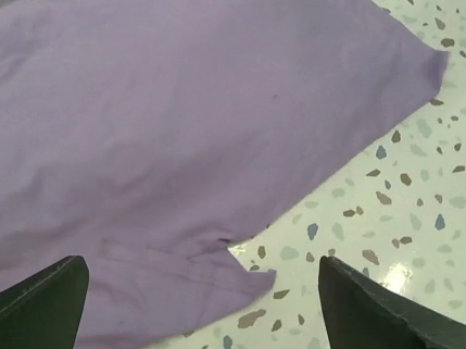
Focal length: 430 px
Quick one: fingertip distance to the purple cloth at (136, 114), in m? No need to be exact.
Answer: 0.39 meters.
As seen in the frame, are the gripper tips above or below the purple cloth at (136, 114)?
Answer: Below.
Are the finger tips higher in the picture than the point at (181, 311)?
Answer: Yes.
